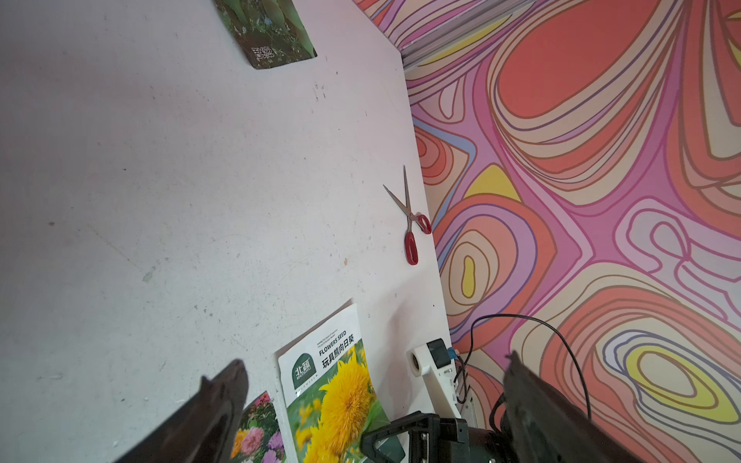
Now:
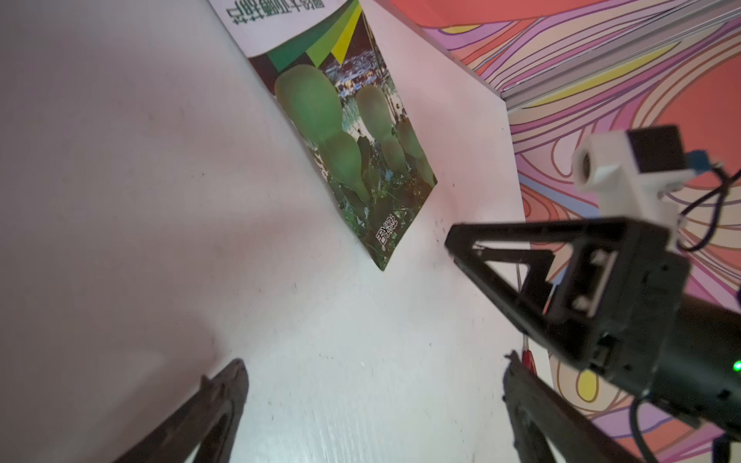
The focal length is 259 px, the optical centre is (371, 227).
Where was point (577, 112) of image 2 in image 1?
[454, 67]
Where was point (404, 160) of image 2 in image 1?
[284, 20]
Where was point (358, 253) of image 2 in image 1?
[236, 53]
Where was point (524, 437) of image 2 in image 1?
on the gripper
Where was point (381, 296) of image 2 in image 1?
[256, 94]
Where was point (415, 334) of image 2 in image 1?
[288, 140]
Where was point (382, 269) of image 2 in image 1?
[257, 73]
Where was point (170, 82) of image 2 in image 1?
out of view
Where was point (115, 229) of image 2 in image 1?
out of view
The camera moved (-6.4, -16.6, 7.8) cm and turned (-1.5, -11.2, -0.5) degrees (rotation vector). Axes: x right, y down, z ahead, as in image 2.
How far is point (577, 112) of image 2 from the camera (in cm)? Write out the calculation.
Match in image 1: (454, 67)
Lens distortion: small, but non-square pixels can throw off triangulation
Depth ≈ 46.3 cm
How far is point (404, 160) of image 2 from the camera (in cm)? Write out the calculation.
Match in image 1: (284, 20)
Lens distortion: small, but non-square pixels can throw off triangulation
Depth ≈ 20.8 cm
